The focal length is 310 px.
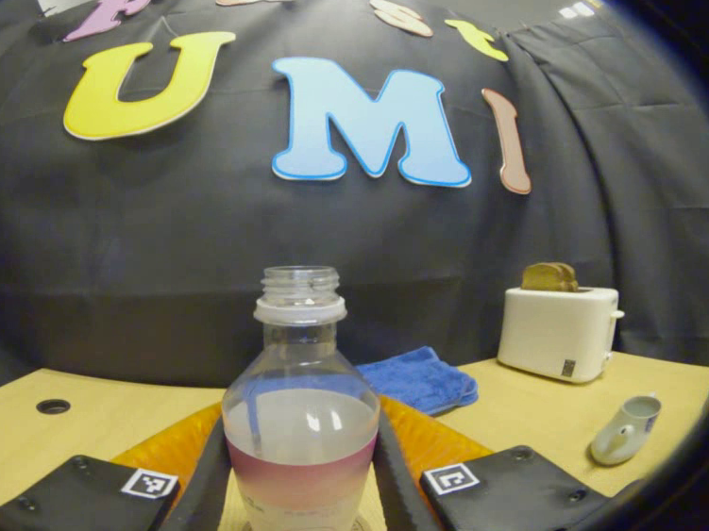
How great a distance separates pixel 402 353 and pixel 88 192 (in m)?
0.510

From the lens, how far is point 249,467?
0.282ft

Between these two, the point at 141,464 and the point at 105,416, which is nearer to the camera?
the point at 141,464

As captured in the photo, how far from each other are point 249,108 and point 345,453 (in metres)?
0.435

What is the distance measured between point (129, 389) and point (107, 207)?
292 millimetres

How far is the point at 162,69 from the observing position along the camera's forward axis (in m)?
0.296

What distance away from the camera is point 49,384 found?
235 mm

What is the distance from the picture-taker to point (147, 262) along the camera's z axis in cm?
29.9

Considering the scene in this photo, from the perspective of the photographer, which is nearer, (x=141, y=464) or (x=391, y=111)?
(x=141, y=464)

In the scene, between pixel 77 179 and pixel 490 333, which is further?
pixel 490 333

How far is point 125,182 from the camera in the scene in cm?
28.6

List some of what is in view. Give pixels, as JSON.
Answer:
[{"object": "teapot", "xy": [622, 431]}, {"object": "uncapped clear water bottle", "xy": [301, 364]}]

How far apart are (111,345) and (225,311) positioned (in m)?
0.168

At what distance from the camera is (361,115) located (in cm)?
40.5

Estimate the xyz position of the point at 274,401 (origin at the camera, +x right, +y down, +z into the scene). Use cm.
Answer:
(-2.6, 5.4, 9.3)

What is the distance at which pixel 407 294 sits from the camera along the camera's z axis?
42.6cm

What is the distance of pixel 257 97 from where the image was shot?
35.0 centimetres

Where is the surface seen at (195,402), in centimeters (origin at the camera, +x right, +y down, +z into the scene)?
(-19.6, 20.5, 31.4)
